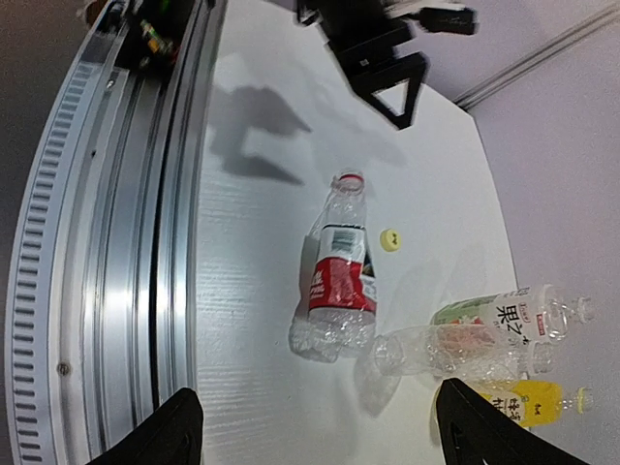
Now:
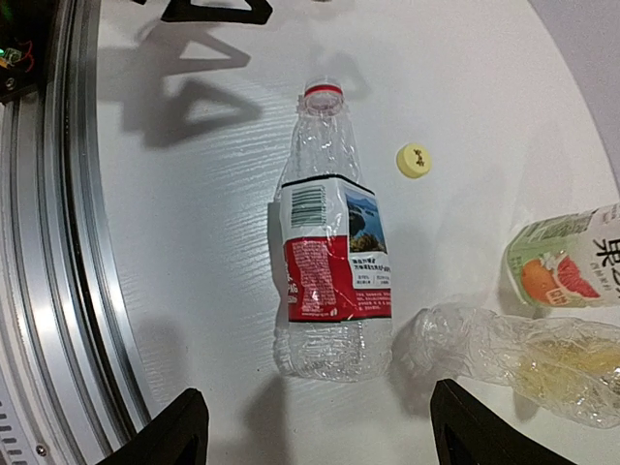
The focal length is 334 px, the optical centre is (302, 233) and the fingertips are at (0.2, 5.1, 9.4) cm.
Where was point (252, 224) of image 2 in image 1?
[291, 246]
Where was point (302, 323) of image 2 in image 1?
[328, 307]
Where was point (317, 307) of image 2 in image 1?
[338, 300]
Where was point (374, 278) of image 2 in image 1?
[372, 292]
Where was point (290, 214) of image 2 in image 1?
[331, 243]
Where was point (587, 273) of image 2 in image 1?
[490, 328]
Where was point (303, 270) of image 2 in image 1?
[334, 276]
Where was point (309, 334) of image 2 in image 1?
[328, 317]
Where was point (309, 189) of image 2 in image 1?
[346, 231]
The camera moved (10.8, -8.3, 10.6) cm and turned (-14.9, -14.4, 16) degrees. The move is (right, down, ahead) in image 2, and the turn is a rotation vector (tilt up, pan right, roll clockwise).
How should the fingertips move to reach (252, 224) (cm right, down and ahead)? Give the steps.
In image 1: (291, 246)
Lens distortion: small
Without the rotation = (291, 246) rotated by (14.9, 14.4, -16) degrees = (368, 148)
Disparity in x = 368 - 252 = 116 px
Pixels from centre = 368 - 302 = 66 px
Depth = (focal length * move right - pixels from centre * move ahead) / disparity = (334 * 10.8 - 66 * 10.6) / 116 = (3607.2 - 699.6) / 116 = 2907.6 / 116 = 25.1 cm
Right of the camera = (x - centre x) * depth / focal length = (252 - 302) * 25.1 / 334 = -3.8 cm
Down from the camera = (y - centre y) * depth / focal length = (224 - 233) * 25.1 / 334 = -0.7 cm
From the fingertips = (right, down, depth) - fingertips = (-3.8, -0.7, 25.1) - (0.2, 5.1, 9.4) = (-4.0, -5.8, 15.7) cm
Between the fingers? no
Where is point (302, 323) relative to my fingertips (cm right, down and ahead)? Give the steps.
In image 1: (328, 307)
Lens distortion: small
Without the rotation = (328, 307) rotated by (14.9, 14.4, -16) degrees = (422, 199)
Disparity in y = 199 - 323 = -124 px
Pixels from centre = 199 - 233 = -34 px
Depth = (focal length * move down - pixels from centre * move ahead) / disparity = (334 * (-8.3) - (-34) * 10.6) / (-124) = (-2772.2 - (-360.4)) / (-124) = -2411.8 / (-124) = 19.5 cm
Right of the camera ~ 0.0 cm
Down from the camera ~ 5.4 cm
From the fingertips = (right, down, depth) - fingertips = (0.0, 5.4, 19.5) - (0.2, 5.1, 9.4) = (-0.2, 0.3, 10.1) cm
Between the fingers? no
